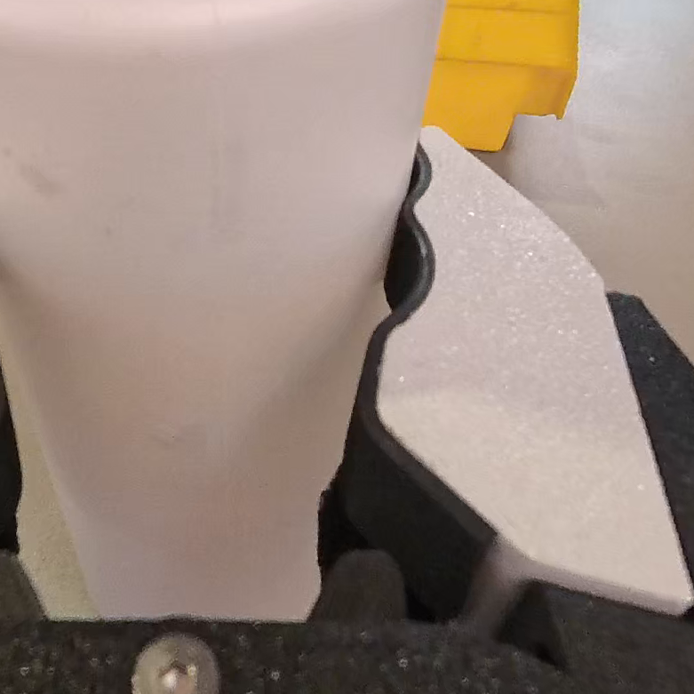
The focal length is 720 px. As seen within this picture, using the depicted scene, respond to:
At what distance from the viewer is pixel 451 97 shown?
319 millimetres

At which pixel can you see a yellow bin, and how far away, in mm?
(502, 14), 281 mm

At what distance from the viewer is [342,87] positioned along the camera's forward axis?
71 mm

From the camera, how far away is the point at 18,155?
2.78 inches

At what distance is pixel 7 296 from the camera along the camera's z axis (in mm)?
97

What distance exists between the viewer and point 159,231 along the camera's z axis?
0.254 feet

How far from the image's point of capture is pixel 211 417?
10.6 cm

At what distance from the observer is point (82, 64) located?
0.060 m

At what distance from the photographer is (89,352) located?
96mm

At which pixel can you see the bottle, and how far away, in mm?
[184,162], 70 mm
